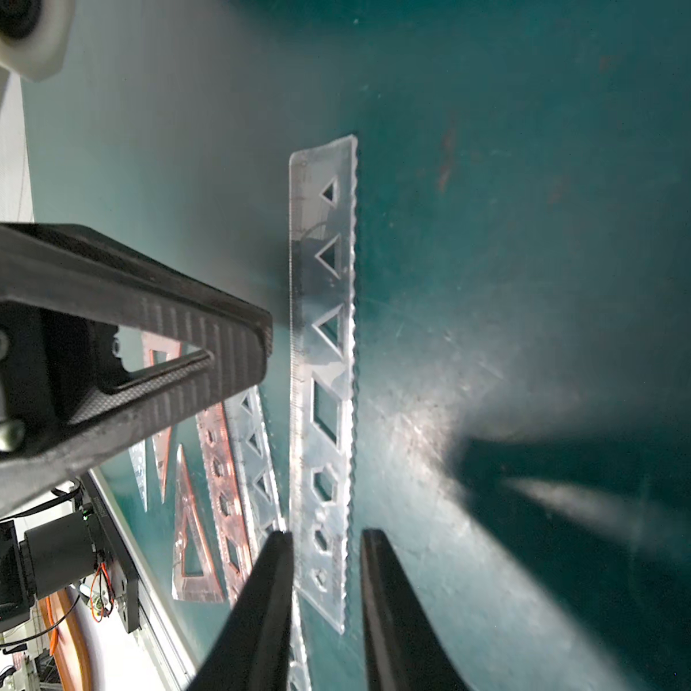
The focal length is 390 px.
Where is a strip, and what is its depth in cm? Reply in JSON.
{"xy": [321, 169], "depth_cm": 12.8}
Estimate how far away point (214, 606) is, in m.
0.221
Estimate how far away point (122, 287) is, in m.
0.092
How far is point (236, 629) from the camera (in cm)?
6.9
